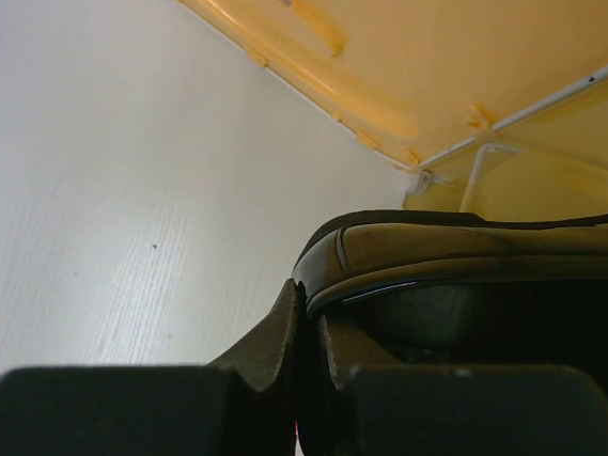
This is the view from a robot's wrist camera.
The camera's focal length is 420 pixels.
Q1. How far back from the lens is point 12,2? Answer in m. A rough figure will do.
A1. About 0.39 m

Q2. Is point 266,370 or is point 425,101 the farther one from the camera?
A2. Point 425,101

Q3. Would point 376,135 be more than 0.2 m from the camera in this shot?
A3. Yes

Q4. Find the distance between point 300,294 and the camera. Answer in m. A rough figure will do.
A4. About 0.13 m

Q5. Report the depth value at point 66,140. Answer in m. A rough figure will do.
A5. About 0.39 m

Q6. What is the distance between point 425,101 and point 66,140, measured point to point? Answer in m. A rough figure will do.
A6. About 0.33 m

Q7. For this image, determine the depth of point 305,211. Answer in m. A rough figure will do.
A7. About 0.40 m

